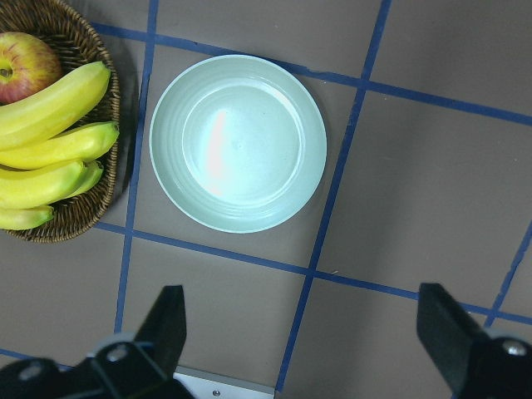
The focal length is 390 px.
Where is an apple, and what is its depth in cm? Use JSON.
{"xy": [30, 66], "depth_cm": 37.5}
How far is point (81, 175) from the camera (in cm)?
40.1
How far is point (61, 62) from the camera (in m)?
0.431
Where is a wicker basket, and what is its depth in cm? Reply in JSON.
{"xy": [51, 20], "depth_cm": 40.9}
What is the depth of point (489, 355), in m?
0.096
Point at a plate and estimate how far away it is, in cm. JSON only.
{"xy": [238, 140], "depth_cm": 44.4}
